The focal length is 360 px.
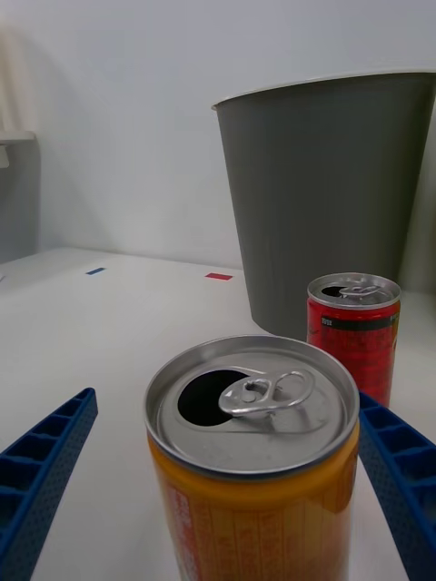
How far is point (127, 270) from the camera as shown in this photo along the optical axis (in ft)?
2.147

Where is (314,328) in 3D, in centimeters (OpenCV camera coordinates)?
(5.8, 2.2, 21.2)

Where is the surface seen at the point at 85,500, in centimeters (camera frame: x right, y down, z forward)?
(-8.0, 12.8, 21.5)

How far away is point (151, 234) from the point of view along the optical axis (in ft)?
2.297

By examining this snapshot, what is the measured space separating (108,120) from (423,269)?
0.581 metres

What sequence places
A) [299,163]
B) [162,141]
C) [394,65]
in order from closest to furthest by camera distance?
[299,163], [394,65], [162,141]

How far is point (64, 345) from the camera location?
1.332ft

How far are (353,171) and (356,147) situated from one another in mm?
17

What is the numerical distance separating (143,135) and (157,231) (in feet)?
0.565

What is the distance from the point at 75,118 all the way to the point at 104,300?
41.7 cm

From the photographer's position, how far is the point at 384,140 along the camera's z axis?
0.270m

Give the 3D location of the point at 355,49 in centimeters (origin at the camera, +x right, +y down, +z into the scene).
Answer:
(15.6, -27.1, 39.5)

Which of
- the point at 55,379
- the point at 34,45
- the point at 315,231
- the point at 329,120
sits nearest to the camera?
the point at 329,120

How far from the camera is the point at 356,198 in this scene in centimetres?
28.8

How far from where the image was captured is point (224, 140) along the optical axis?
1.101ft

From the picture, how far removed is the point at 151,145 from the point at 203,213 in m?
0.152

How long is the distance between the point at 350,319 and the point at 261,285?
0.175 m

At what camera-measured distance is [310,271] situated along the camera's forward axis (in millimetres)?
322

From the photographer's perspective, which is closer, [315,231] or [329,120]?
[329,120]

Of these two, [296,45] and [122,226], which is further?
[122,226]

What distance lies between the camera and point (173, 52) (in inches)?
20.81

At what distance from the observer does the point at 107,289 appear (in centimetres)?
57.0

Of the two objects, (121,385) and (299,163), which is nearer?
(299,163)
